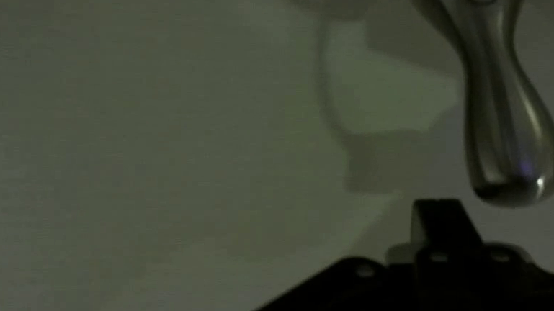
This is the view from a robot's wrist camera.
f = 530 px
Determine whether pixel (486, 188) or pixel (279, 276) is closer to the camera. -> Pretty sure it's pixel (486, 188).
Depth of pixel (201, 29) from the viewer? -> It's roughly 0.324 meters from the lens.
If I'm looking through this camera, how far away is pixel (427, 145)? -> Its depth is about 0.303 meters.
